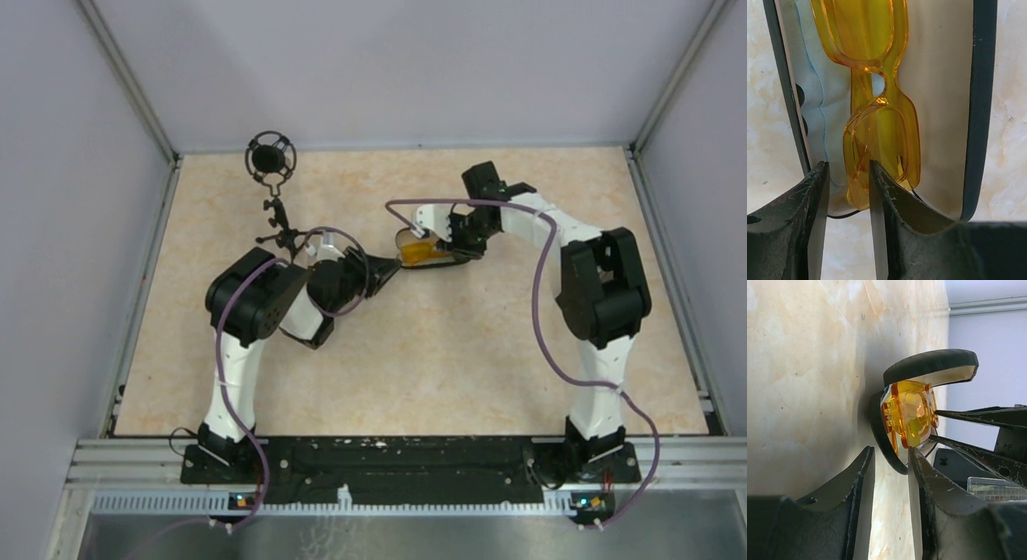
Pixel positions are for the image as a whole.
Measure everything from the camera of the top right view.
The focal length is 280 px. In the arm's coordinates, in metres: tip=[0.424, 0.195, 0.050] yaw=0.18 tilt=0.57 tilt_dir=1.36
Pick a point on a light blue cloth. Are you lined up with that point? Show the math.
Light blue cloth: pixel (818, 96)
Spot straight below the gripper: (848, 165)
Error right in the image ≈ -0.013 m
Error up in the image ≈ 0.036 m
Image right, in the arm's axes = (cos(yaw), sin(yaw)) = (cos(0.18), sin(0.18)) = (0.984, 0.179)
Image up, in the arm's axes = (-sin(yaw), cos(yaw)) = (-0.179, 0.984)
Move = error right × image right + error up × image up = -0.013 × (0.984, 0.179) + 0.036 × (-0.179, 0.984) = (-0.019, 0.033) m
Target = tip + move = (0.424, 0.195) + (-0.019, 0.033) = (0.405, 0.228) m
Distance to move = √((-0.019)² + 0.033²) = 0.038 m
Lined up (within 0.02 m)? 0.038 ≥ 0.02, so no
